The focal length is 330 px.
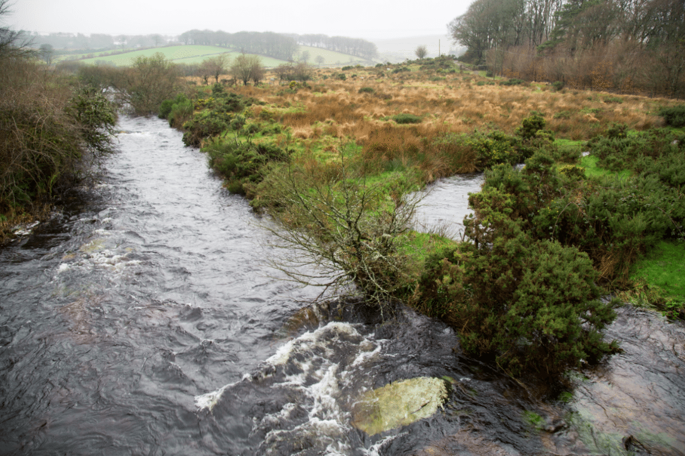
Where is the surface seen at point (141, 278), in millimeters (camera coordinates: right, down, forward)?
(-4729, 1184, 7820)

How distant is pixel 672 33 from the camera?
27.1 metres

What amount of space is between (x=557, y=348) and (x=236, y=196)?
11590 mm

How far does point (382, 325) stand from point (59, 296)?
6.78 m

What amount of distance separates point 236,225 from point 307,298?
472cm

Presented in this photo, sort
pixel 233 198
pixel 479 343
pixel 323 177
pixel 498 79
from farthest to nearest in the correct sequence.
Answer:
pixel 498 79 → pixel 233 198 → pixel 323 177 → pixel 479 343

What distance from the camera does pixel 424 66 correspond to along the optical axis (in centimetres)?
5797

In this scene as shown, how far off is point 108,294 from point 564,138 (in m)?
19.6

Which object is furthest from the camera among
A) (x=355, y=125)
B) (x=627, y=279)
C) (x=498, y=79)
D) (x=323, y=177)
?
(x=498, y=79)

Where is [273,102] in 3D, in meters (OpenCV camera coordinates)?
(-5.49, -9.95, 26.28)

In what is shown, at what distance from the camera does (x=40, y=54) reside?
15.6m

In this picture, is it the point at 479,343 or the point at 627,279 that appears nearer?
the point at 479,343

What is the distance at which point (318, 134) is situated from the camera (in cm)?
1669

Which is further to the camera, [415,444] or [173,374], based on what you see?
[173,374]

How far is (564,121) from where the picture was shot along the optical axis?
1841cm

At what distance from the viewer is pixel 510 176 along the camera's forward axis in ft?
25.6

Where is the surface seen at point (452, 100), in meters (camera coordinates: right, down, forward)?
(8.85, -10.25, 26.59)

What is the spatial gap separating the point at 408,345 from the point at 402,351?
0.16 m

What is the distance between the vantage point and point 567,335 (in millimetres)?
4395

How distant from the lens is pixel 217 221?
435 inches

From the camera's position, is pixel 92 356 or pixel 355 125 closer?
pixel 92 356

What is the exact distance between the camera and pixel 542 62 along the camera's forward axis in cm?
4094

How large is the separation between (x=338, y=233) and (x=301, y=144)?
33.7 ft
